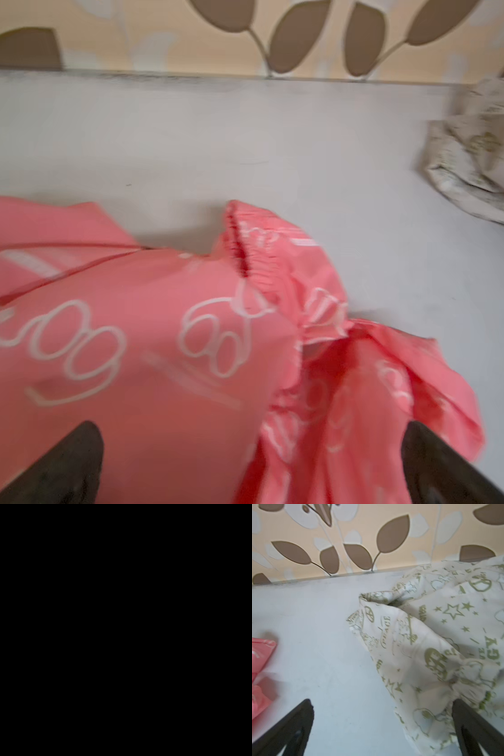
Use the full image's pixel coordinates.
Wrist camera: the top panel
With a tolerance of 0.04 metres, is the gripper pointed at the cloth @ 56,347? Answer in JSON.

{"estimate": false}

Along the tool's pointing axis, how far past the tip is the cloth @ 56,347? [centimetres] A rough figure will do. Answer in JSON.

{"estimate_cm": 6}

